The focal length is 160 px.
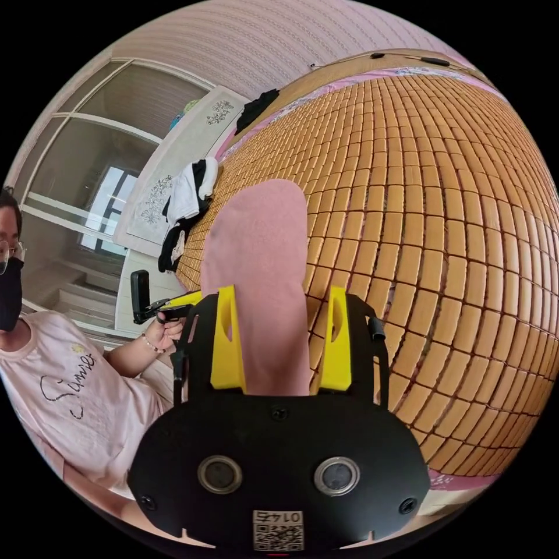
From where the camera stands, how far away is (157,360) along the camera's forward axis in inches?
14.56

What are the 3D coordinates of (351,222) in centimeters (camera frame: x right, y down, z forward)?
(9.3, -8.2, 19.4)

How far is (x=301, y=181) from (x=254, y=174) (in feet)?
0.873

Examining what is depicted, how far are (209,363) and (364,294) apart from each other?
16.1 centimetres

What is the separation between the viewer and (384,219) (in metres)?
0.163

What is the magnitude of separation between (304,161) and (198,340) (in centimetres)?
39.8

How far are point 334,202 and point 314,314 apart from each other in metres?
0.164

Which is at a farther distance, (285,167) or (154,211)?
(154,211)

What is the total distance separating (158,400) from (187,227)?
0.889m

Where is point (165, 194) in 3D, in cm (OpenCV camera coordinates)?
(-97.5, -76.2, 104.9)

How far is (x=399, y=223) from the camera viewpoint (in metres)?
0.150

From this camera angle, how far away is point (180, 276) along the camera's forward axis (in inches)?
30.10

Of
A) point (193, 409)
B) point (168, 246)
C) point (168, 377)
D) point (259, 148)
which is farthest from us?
point (168, 246)

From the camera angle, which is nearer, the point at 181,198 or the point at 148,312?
the point at 148,312

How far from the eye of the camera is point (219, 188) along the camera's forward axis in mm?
682

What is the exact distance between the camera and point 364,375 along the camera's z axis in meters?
0.060

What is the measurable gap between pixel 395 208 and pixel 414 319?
0.130 m

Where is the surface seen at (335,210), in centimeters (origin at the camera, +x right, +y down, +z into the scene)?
(7.9, -10.8, 21.4)

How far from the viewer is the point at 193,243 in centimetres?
73.3

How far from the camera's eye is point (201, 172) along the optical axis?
0.652 metres

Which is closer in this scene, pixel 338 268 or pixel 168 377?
pixel 338 268

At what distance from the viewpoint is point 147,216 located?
1.023m

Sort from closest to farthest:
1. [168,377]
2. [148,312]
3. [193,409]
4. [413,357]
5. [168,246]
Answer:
[193,409] → [413,357] → [148,312] → [168,377] → [168,246]
